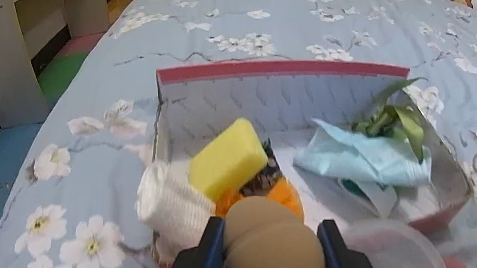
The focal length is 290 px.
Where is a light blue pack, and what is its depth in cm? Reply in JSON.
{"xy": [367, 159], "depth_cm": 23.8}
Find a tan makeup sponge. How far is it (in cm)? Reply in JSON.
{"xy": [277, 261], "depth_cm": 9.4}
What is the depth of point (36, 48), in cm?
126.9
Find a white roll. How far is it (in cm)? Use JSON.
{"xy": [173, 202], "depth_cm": 18.3}
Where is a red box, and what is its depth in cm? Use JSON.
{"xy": [281, 69], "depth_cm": 27.6}
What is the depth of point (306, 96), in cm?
31.0
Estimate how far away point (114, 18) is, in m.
2.08
